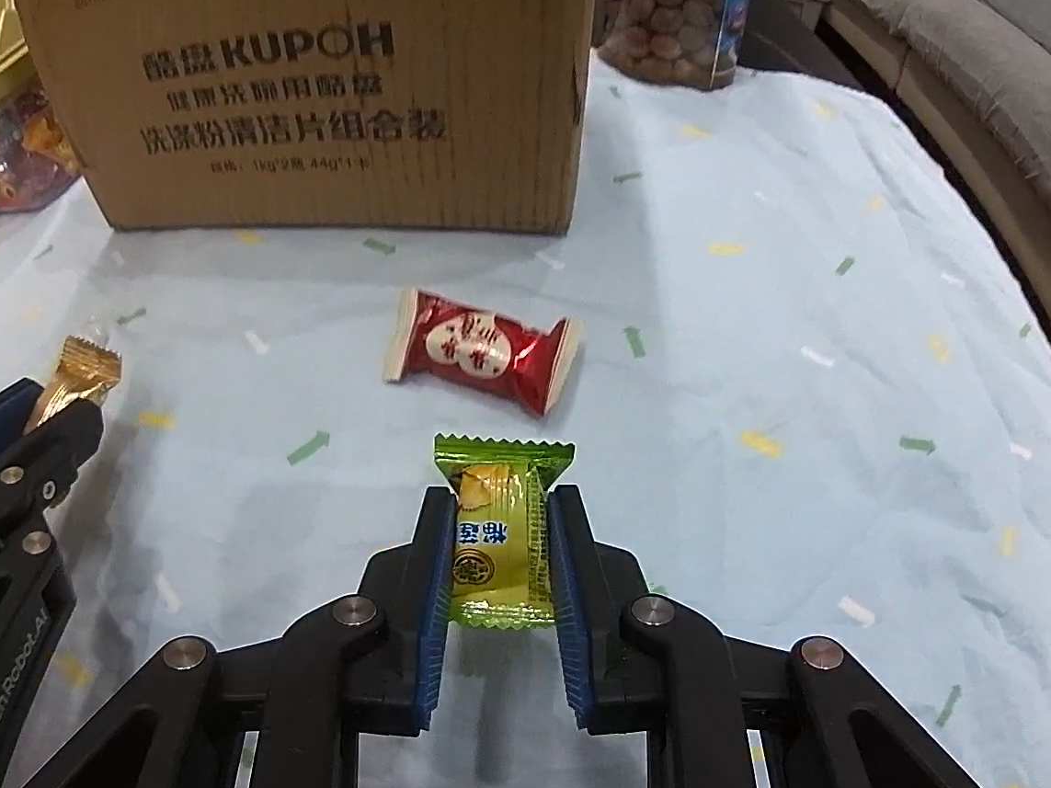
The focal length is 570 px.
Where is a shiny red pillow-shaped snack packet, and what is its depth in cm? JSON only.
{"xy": [469, 345], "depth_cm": 17.4}
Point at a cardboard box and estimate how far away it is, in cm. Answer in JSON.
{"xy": [361, 38], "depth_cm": 16.2}
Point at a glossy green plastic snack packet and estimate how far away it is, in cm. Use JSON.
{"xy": [499, 478], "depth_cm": 11.2}
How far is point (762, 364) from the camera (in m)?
0.188
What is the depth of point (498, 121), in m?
0.186
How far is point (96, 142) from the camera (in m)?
0.194
